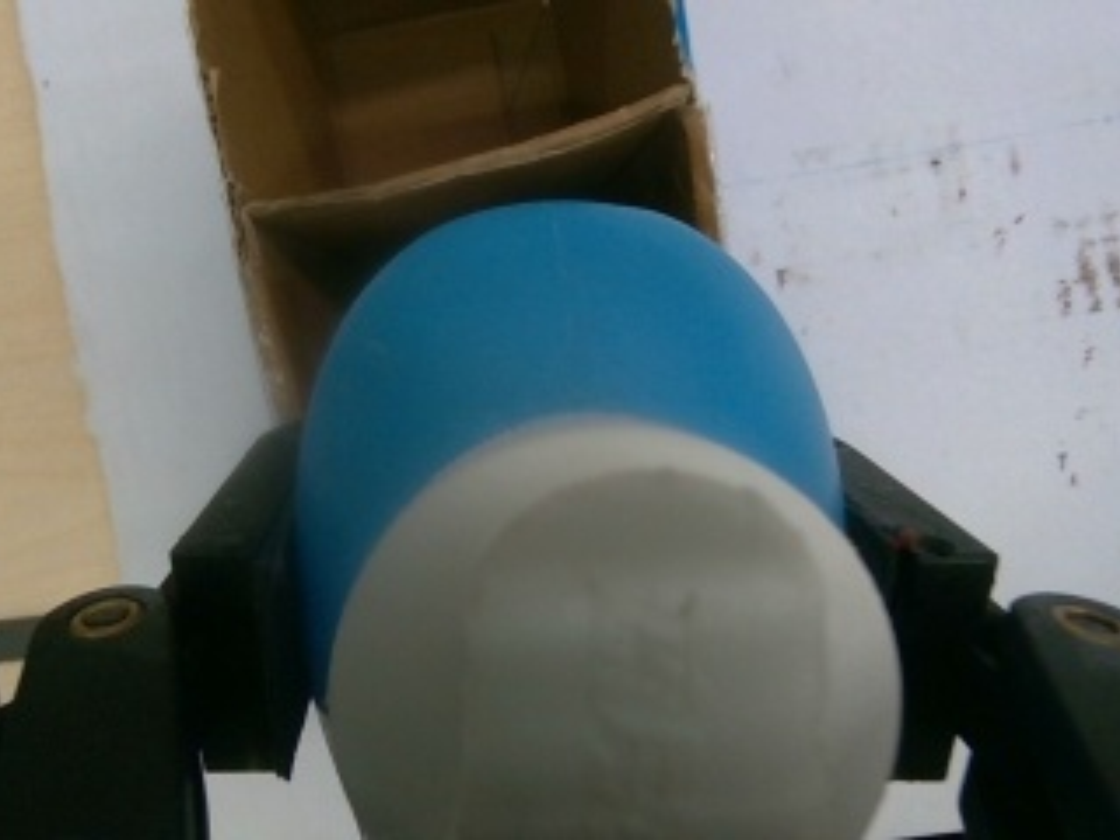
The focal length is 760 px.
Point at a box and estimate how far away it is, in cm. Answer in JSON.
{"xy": [411, 113], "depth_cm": 30.9}
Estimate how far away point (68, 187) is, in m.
0.334
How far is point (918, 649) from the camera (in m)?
0.075
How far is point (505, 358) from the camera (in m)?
0.070
